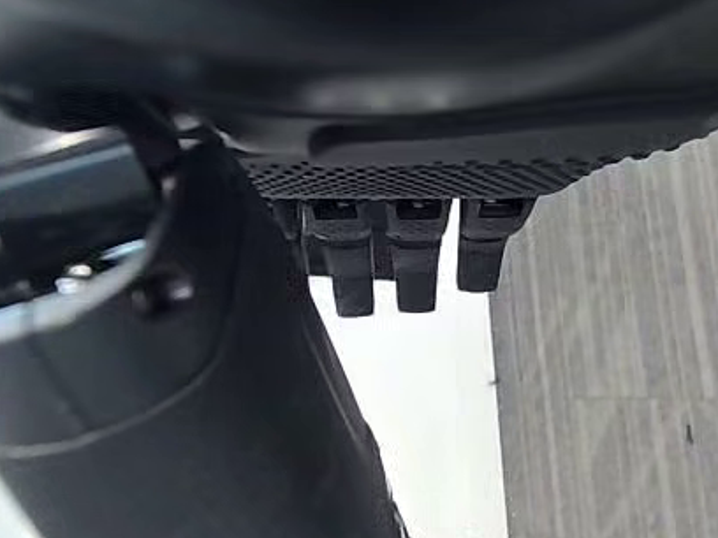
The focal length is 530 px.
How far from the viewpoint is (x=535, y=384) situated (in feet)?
3.137

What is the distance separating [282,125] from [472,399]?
89.3cm

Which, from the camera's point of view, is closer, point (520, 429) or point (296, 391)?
point (296, 391)

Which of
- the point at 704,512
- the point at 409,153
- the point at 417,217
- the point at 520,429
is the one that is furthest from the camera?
the point at 520,429

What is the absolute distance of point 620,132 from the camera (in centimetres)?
6.8

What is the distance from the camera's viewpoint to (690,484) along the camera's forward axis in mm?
726

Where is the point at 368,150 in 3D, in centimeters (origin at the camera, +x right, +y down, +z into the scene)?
(0.1, -1.6, 7.1)

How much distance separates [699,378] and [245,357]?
825mm

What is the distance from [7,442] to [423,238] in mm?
112

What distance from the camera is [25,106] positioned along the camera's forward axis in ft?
0.179

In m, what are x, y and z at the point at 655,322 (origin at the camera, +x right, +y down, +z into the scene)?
(0.436, 0.079, 0.760)

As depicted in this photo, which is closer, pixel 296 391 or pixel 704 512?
pixel 296 391

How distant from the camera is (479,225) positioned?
138mm

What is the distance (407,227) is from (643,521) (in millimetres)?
860

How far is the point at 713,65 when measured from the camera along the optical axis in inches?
2.27

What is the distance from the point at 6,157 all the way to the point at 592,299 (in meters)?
0.902

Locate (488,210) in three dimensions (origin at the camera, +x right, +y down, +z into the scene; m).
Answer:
(0.032, -0.015, 0.131)

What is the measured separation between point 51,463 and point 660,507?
0.914 metres

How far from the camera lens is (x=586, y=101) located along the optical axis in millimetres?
60

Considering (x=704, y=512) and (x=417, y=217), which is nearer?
(x=417, y=217)

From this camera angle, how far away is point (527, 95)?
0.191 feet

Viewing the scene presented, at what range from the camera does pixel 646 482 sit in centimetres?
78.3

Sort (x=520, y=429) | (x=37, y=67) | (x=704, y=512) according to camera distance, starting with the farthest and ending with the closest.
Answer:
(x=520, y=429) → (x=704, y=512) → (x=37, y=67)
